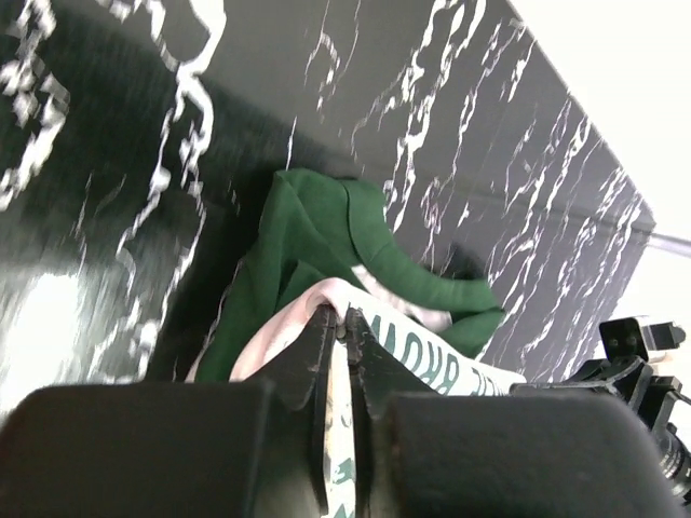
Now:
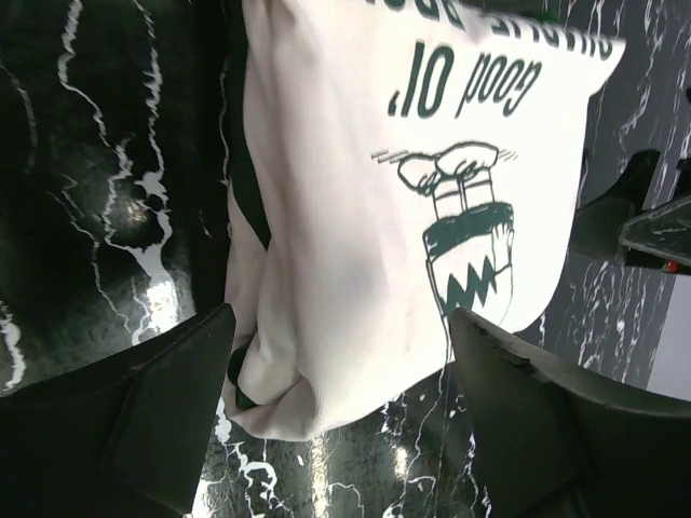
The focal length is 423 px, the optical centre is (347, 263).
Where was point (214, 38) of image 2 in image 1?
[245, 237]
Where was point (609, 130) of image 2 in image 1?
[516, 346]
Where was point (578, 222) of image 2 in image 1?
hidden
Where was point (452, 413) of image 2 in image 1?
out of view
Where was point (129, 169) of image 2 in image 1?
[135, 318]
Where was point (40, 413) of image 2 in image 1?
on the gripper
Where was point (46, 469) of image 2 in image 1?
on the gripper
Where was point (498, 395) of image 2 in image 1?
on the gripper
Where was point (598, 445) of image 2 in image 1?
on the gripper
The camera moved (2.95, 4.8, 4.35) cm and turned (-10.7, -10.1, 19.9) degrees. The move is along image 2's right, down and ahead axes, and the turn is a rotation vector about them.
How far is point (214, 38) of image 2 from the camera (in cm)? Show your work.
Same point in image 1: (245, 237)
Lens distortion: small
With the camera's turn undone = (245, 237) rotated by (10.7, 10.1, -19.9) degrees = (303, 183)
Parallax in y = 183 − 38 = 145 px
Pixels from centre = 183 − 263 = -80 px
Depth = (focal length × move down − pixels from centre × move ahead) / parallax = (423 × 4.8 − (-80) × 4.35) / 145 = (2030.4 − (-348)) / 145 = 2378.4 / 145 = 16.4 cm
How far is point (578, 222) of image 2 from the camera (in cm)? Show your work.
Same point in image 1: hidden, so can't triangulate
Depth by eye ≈ 34.6 cm
